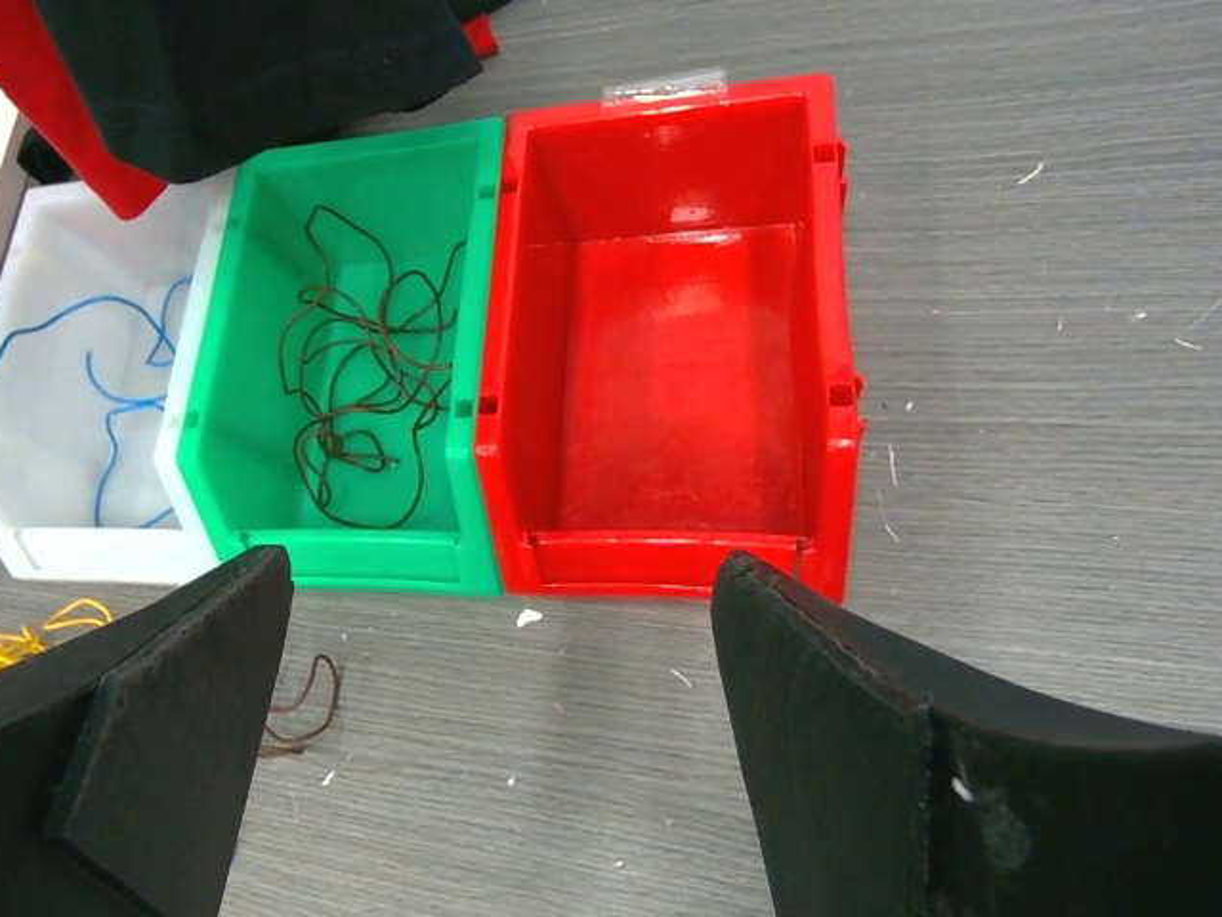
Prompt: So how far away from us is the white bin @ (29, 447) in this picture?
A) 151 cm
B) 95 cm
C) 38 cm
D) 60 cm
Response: C)

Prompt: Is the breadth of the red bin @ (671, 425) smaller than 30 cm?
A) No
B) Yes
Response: B)

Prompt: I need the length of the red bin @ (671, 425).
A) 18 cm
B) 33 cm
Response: A)

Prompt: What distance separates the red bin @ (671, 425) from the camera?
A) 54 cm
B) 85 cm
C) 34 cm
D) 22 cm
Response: C)

